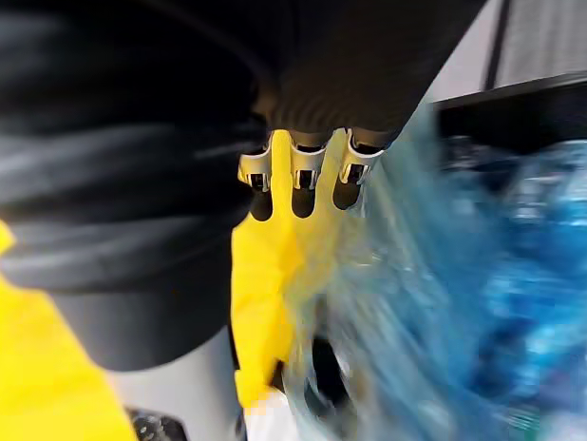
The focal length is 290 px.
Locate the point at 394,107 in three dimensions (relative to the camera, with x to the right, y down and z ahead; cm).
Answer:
(2.7, -3.0, 7.8)

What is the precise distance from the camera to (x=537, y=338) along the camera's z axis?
0.759 feet

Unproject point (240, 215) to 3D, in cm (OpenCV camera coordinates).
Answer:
(-1.1, -0.1, 6.2)

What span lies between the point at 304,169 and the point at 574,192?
0.23 m

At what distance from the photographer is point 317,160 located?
0.14 m

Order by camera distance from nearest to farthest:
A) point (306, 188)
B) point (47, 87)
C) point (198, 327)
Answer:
point (47, 87) < point (198, 327) < point (306, 188)

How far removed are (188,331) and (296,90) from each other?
0.190 feet

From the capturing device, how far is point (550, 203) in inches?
9.17

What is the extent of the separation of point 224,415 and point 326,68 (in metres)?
0.09

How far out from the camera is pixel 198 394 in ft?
0.21

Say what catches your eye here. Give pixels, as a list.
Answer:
- large trash can (561, 104)

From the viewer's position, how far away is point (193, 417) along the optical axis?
0.07m

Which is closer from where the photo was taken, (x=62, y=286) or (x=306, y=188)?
(x=62, y=286)

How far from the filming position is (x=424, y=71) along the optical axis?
0.07 meters

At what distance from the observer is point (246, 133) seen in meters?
0.06

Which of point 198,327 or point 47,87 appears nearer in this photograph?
point 47,87

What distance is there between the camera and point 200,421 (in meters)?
0.07
